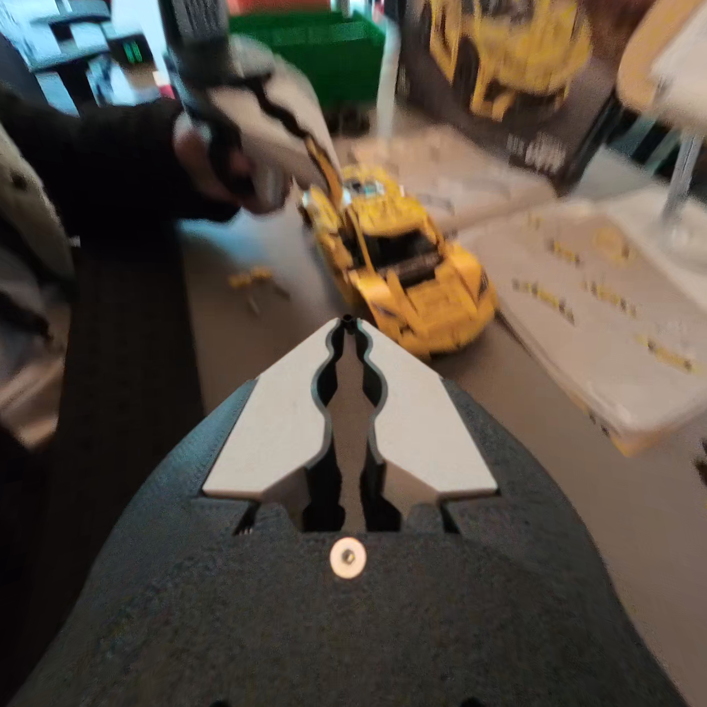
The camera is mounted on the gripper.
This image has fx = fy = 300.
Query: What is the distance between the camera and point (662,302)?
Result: Somewhere near 30.8 centimeters.
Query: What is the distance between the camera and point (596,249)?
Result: Somewhere near 33.5 centimeters.
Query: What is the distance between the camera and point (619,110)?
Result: Somewhere near 37.9 centimeters.
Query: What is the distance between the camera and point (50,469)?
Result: Somewhere near 20.5 centimeters.
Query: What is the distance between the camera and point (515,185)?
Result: Somewhere near 39.8 centimeters.
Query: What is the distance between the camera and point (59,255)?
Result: Somewhere near 28.2 centimeters.
